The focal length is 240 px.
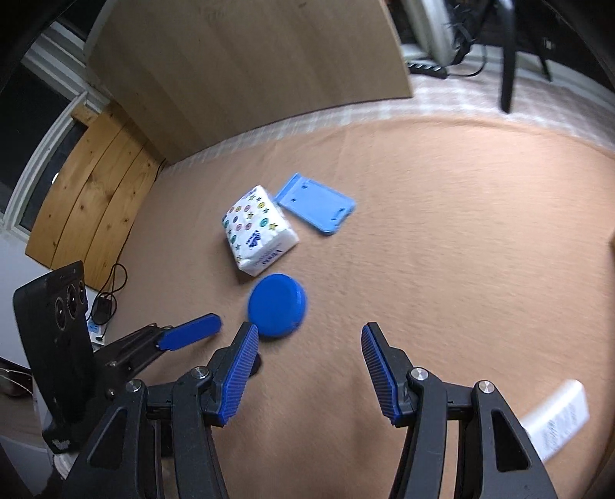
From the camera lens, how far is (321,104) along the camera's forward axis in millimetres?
265

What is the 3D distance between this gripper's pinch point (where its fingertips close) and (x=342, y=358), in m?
0.04

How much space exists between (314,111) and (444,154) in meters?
0.20

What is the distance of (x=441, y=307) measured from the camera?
13.3 centimetres

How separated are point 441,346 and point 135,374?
22.2 cm

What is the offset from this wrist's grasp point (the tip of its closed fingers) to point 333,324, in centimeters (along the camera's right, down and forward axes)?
(1.6, 0.5, 3.5)

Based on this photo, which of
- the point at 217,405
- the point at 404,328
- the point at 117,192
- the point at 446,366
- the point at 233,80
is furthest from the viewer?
the point at 117,192

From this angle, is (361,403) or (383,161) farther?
(383,161)

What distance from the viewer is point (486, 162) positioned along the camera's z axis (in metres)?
0.14

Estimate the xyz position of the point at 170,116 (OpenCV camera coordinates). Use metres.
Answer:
(-0.275, -0.299, 0.341)

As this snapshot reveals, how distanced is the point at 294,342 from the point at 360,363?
0.05 metres

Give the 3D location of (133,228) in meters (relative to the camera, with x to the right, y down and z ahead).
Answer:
(-0.440, -0.095, 0.473)

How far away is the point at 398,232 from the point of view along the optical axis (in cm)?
16.5

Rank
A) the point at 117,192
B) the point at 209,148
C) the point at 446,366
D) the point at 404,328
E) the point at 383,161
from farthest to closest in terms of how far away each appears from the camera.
the point at 117,192
the point at 209,148
the point at 383,161
the point at 404,328
the point at 446,366

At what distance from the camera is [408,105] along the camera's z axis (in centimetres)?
20.8

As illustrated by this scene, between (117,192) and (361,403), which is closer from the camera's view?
(361,403)

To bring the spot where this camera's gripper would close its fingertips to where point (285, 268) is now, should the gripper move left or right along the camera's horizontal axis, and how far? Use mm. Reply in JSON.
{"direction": "left", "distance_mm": 21}

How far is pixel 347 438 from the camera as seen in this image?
0.418 feet

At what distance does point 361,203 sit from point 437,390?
0.515 feet

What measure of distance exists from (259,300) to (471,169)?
0.680 ft

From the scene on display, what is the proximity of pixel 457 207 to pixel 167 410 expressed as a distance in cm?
20.6

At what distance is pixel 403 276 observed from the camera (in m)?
0.15

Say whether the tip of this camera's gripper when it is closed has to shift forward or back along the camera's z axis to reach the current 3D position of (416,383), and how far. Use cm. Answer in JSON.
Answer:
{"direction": "back", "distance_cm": 5.9}

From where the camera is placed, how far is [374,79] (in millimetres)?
207

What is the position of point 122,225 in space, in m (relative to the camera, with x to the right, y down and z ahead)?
(-0.479, -0.106, 0.464)

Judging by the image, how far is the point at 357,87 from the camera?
226 millimetres

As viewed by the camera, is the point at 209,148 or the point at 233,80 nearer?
the point at 233,80
